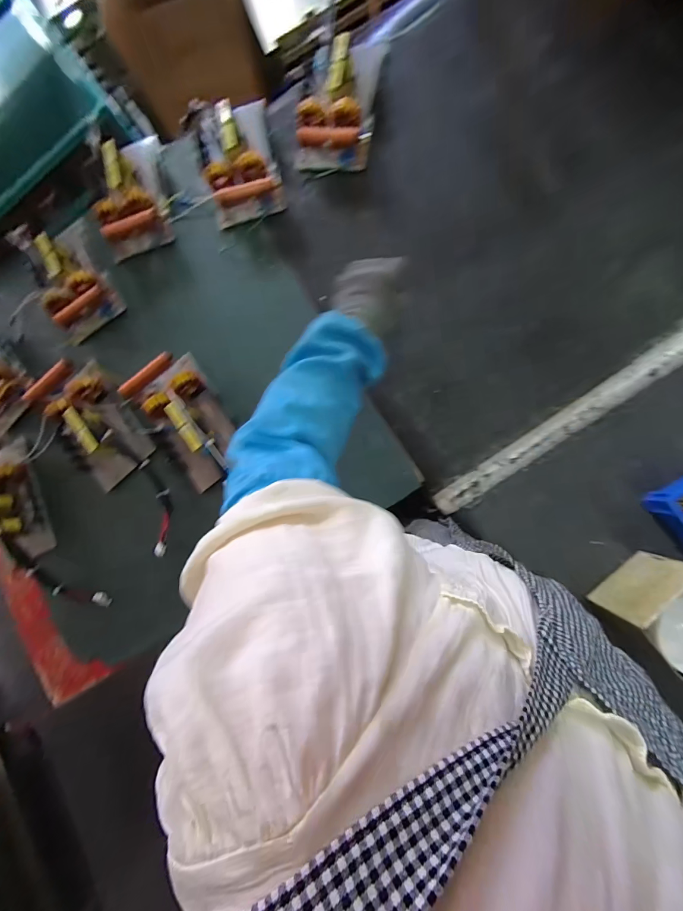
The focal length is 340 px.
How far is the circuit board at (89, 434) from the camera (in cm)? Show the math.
Edge pixels: (54, 364), (140, 469)
Physical size ≈ 23.4 cm
Apparent size = sqrt((140 - 54)^2 + (469 - 364)^2) = 136 px
Depth = focal length * physical size / apparent size = 340 * 23.4 / 136 = 58.5 cm
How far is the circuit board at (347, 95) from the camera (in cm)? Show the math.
Edge pixels: (348, 32), (322, 174)
Physical size ≈ 24.6 cm
Apparent size = sqrt((348 - 322)^2 + (174 - 32)^2) = 144 px
Depth = focal length * physical size / apparent size = 340 * 24.6 / 144 = 58.1 cm
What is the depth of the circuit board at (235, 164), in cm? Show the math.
Edge pixels: (224, 99), (251, 222)
Physical size ≈ 22.0 cm
Apparent size = sqrt((251 - 224)^2 + (222 - 99)^2) = 126 px
Depth = focal length * physical size / apparent size = 340 * 22.0 / 126 = 59.4 cm
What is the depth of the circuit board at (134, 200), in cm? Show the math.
Edge pixels: (111, 139), (129, 259)
Physical size ≈ 22.1 cm
Apparent size = sqrt((129 - 111)^2 + (259 - 139)^2) = 121 px
Depth = focal length * physical size / apparent size = 340 * 22.1 / 121 = 62.1 cm
